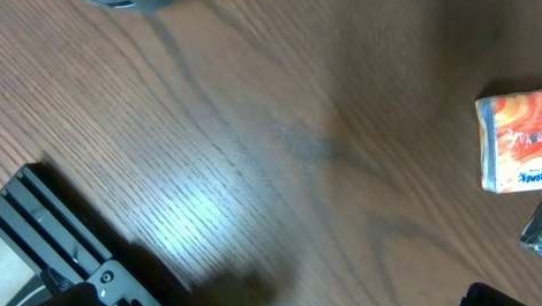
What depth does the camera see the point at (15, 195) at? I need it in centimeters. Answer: 30.8 cm
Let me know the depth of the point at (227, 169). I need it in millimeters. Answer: 315 mm
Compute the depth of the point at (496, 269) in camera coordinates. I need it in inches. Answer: 11.9 in
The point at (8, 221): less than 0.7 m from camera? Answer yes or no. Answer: yes
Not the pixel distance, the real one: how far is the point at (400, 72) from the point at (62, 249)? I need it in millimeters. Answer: 312 mm
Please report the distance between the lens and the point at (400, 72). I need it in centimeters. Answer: 30.6 cm
